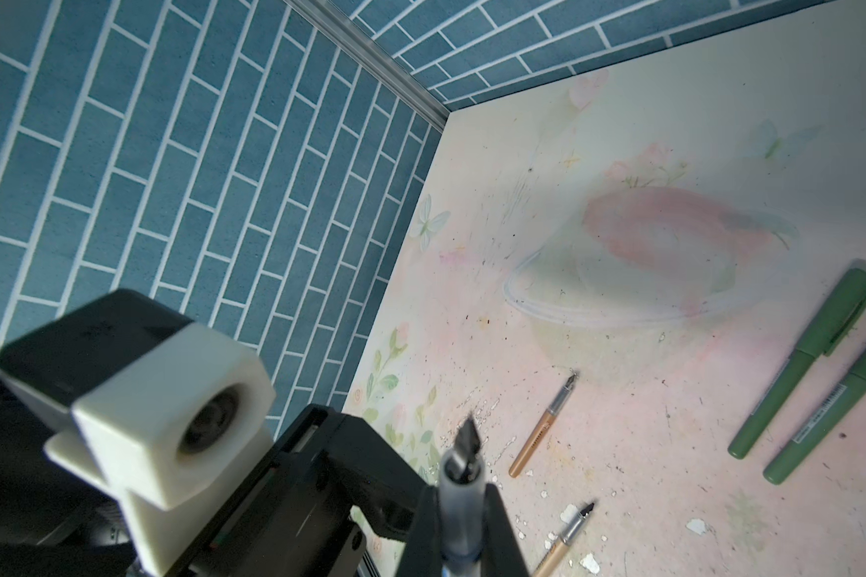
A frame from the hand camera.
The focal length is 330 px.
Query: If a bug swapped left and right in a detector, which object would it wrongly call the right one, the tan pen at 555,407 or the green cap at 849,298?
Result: The tan pen.
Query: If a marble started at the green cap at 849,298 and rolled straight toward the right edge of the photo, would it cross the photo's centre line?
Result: No.
